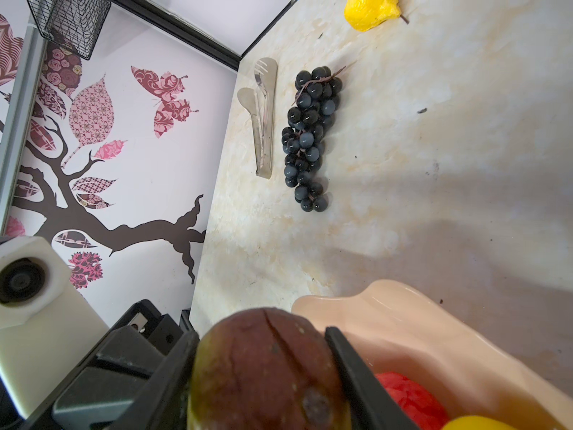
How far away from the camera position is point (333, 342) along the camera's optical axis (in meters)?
0.086

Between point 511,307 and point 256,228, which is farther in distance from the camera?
point 256,228

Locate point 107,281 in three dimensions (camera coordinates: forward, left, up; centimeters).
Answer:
(58.0, 46.2, -16.0)

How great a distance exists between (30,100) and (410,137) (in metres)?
0.704

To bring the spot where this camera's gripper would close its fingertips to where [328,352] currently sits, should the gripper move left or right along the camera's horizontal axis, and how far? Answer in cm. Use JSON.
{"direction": "right", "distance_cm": 2.4}

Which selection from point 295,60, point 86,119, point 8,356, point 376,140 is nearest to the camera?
point 8,356

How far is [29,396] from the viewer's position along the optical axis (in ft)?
0.350

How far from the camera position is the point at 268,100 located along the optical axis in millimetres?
465

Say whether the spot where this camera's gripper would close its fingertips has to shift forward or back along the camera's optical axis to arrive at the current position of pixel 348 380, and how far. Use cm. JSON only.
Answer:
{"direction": "back", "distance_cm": 2.3}

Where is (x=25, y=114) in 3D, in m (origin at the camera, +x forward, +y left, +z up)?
(0.439, 0.547, 0.196)

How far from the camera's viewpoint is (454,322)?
0.144 meters

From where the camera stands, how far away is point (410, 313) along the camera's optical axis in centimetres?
16.8

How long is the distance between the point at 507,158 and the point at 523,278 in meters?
0.077

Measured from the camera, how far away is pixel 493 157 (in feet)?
0.633

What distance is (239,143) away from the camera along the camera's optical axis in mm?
577

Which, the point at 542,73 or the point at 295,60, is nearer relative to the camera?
the point at 542,73

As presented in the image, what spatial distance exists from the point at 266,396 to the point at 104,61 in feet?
2.490

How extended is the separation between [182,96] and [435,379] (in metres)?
0.748

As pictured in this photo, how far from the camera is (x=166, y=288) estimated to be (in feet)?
2.206

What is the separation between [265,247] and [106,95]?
0.543 m

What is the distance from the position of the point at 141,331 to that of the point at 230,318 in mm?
135

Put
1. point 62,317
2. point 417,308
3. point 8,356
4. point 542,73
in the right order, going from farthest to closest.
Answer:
point 542,73 > point 417,308 > point 62,317 > point 8,356

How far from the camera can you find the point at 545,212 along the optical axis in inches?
6.66

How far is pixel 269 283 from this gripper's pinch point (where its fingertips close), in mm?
293

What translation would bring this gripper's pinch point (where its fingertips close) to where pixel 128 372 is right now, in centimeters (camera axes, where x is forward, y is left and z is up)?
(2.3, 7.0, -2.9)

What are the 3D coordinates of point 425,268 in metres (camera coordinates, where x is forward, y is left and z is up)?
(0.216, -0.114, -0.040)

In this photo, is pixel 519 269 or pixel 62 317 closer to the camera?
pixel 62 317
